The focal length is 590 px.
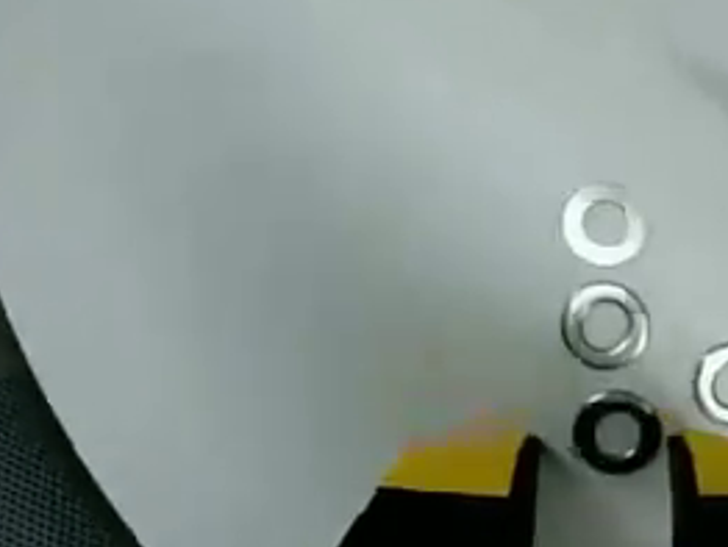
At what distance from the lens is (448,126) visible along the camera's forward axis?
0.142 m

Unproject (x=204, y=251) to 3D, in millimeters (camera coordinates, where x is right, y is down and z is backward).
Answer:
(-47, -5, -166)

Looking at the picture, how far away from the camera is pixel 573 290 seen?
127 millimetres

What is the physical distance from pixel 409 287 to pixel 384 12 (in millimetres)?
76

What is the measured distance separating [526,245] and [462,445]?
5.2cm

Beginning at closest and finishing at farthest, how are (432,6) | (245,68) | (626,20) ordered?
(626,20) < (432,6) < (245,68)

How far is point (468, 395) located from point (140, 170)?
122 millimetres

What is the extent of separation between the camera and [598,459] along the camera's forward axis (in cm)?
12.1

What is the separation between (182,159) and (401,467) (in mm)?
118

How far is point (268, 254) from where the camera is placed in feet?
0.517

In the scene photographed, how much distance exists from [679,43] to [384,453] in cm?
12.6

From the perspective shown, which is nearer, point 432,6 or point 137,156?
point 432,6

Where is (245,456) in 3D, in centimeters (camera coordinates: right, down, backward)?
(-3.5, 5.0, -15.6)

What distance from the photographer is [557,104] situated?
13.2 centimetres

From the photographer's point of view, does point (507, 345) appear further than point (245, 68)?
No

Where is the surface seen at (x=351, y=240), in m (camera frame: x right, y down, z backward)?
(-0.003, -0.008, -0.149)

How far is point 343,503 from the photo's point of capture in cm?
14.4

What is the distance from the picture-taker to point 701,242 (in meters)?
0.116

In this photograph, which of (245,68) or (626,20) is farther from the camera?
(245,68)

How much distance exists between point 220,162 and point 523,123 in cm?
8.8

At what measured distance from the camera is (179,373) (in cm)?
16.6

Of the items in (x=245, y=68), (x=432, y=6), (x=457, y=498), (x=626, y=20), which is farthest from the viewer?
(x=245, y=68)

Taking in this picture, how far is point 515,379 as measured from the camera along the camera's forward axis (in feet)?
0.426
